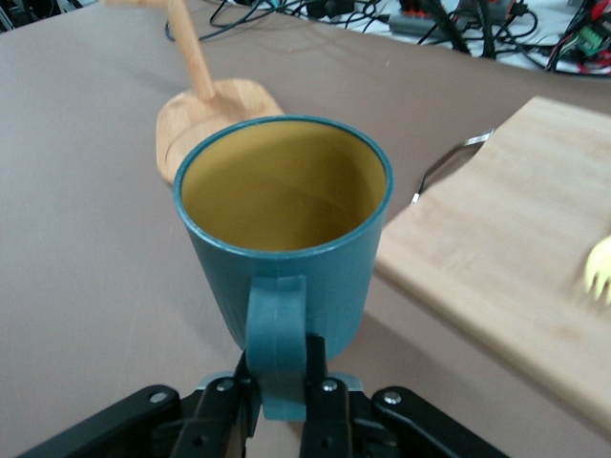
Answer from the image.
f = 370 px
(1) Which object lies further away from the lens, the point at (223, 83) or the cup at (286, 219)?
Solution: the point at (223, 83)
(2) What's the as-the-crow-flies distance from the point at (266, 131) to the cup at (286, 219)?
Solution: ~4.9cm
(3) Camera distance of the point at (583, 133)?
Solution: ~29.6cm
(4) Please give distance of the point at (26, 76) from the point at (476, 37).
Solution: ~70.0cm
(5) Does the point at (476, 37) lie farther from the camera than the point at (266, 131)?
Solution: yes
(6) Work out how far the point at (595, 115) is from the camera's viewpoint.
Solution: ~30.8cm
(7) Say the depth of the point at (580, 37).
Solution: ~40.2cm
